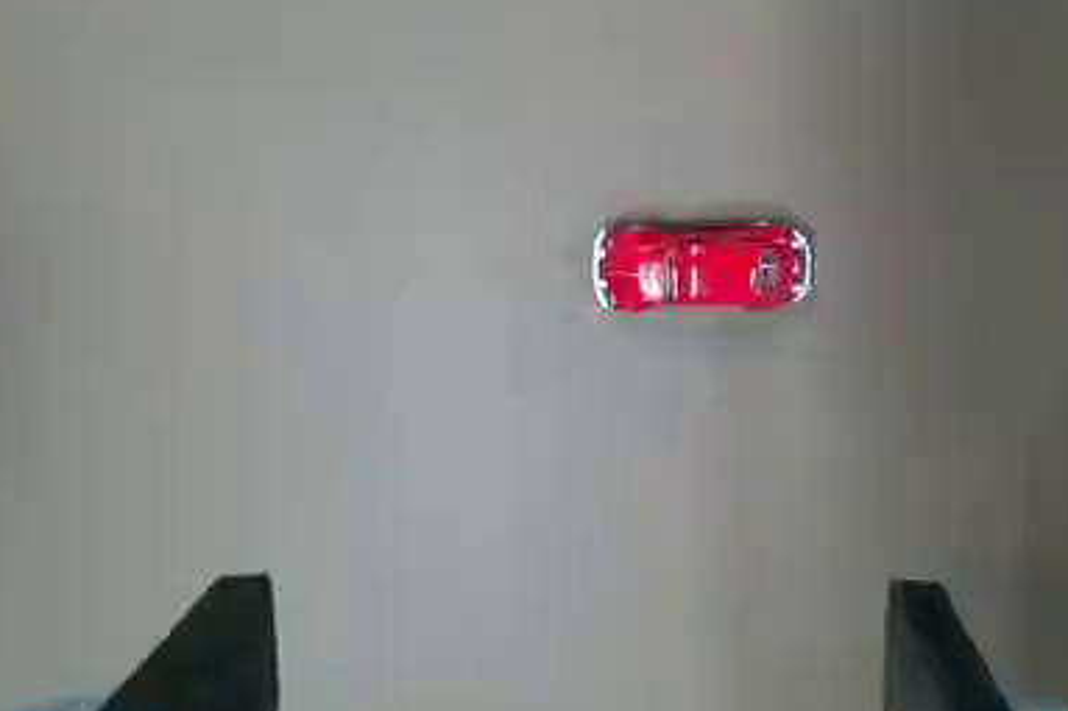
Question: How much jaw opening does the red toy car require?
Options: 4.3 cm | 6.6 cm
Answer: 4.3 cm

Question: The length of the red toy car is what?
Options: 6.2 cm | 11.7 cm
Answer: 11.7 cm

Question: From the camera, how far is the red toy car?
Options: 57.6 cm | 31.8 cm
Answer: 57.6 cm

